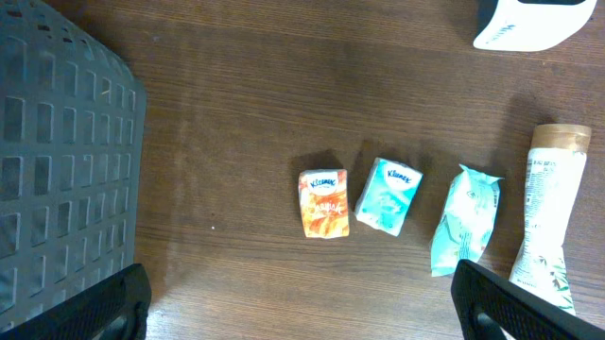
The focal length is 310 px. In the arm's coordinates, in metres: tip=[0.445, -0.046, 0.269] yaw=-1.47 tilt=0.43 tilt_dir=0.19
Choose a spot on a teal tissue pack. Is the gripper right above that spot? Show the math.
Teal tissue pack: at (393, 180)
Going straight down, the gripper lands at: (311, 195)
Offset right in the picture: about 0.090 m
Offset up in the picture: about 0.018 m
Picture right, in the arm's axes = (cos(yaw), sin(yaw)) = (cos(-1.47), sin(-1.47)) = (0.101, -0.995)
Picture up, in the arm's axes = (-sin(yaw), cos(yaw)) = (0.995, 0.101)
Move = offset right * picture right + offset up * picture up = 0.090 * (0.101, -0.995) + 0.018 * (0.995, 0.101) = (0.027, -0.088) m
Goal = tip + move = (0.445, -0.046) + (0.027, -0.088) = (0.472, -0.134) m
Distance to move = sqrt(0.027^2 + (-0.088)^2) = 0.092 m
Lined up (within 0.02 m)? 0.092 >= 0.02, so no
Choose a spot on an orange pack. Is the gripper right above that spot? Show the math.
Orange pack: at (322, 183)
Going straight down, the gripper lands at: (311, 195)
Offset right in the picture: about 0.012 m
Offset up in the picture: about 0.013 m
Picture right, in the arm's axes = (cos(yaw), sin(yaw)) = (cos(-1.47), sin(-1.47)) = (0.101, -0.995)
Picture up, in the arm's axes = (-sin(yaw), cos(yaw)) = (0.995, 0.101)
Move = offset right * picture right + offset up * picture up = 0.012 * (0.101, -0.995) + 0.013 * (0.995, 0.101) = (0.014, -0.011) m
Goal = tip + move = (0.445, -0.046) + (0.014, -0.011) = (0.459, -0.057) m
Distance to move = sqrt(0.014^2 + (-0.011)^2) = 0.018 m
Lined up (within 0.02 m)? 0.018 < 0.02, so yes
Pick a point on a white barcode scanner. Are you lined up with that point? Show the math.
White barcode scanner: at (524, 25)
Going straight down, the gripper lands at: (311, 195)
Offset right in the picture: about 0.209 m
Offset up in the picture: about 0.176 m
Picture right, in the arm's axes = (cos(yaw), sin(yaw)) = (cos(-1.47), sin(-1.47)) = (0.101, -0.995)
Picture up, in the arm's axes = (-sin(yaw), cos(yaw)) = (0.995, 0.101)
Move = offset right * picture right + offset up * picture up = 0.209 * (0.101, -0.995) + 0.176 * (0.995, 0.101) = (0.196, -0.190) m
Goal = tip + move = (0.445, -0.046) + (0.196, -0.190) = (0.641, -0.236) m
Distance to move = sqrt(0.196^2 + (-0.190)^2) = 0.273 m
Lined up (within 0.02 m)? 0.273 >= 0.02, so no
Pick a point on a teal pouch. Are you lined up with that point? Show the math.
Teal pouch: at (465, 228)
Going straight down, the gripper lands at: (311, 195)
Offset right in the picture: about 0.164 m
Offset up in the picture: about -0.031 m
Picture right, in the arm's axes = (cos(yaw), sin(yaw)) = (cos(-1.47), sin(-1.47)) = (0.101, -0.995)
Picture up, in the arm's axes = (-sin(yaw), cos(yaw)) = (0.995, 0.101)
Move = offset right * picture right + offset up * picture up = 0.164 * (0.101, -0.995) + (-0.031) * (0.995, 0.101) = (-0.014, -0.166) m
Goal = tip + move = (0.445, -0.046) + (-0.014, -0.166) = (0.431, -0.212) m
Distance to move = sqrt((-0.014)^2 + (-0.166)^2) = 0.167 m
Lined up (within 0.02 m)? 0.167 >= 0.02, so no
